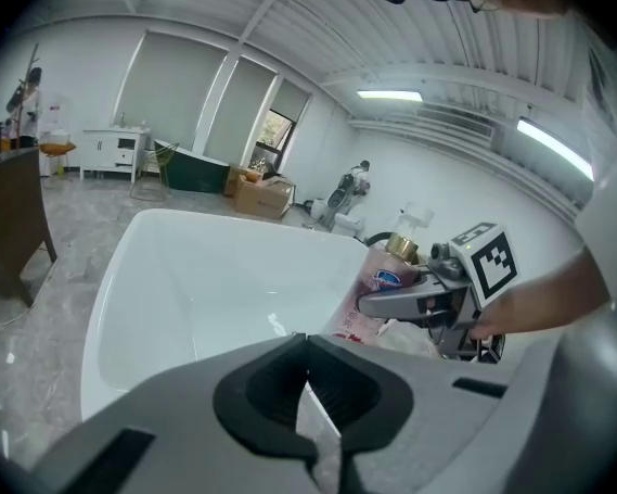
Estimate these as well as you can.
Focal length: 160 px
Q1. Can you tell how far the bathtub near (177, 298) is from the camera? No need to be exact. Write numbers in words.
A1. Sixty-three centimetres.

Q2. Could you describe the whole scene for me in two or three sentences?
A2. A white tub sits in a bright room with a grey marble-look floor, white walls and a ribbed white ceiling with strip lights. In front of it are the dark-tipped jaws of a gripper, while on the right an arm reaches in beside another gripper device and a pinkish container with a gold-coloured top. Farther back there are covered windows, a white cabinet, chairs and cardboard boxes.

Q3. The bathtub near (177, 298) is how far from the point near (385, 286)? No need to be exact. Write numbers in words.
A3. Eighty-seven centimetres.

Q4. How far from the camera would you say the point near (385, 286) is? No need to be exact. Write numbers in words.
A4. Eighteen centimetres.

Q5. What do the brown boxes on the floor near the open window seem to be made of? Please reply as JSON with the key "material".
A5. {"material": "cardboard"}

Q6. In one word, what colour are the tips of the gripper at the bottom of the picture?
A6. Black

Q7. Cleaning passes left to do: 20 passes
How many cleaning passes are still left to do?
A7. 20 passes left

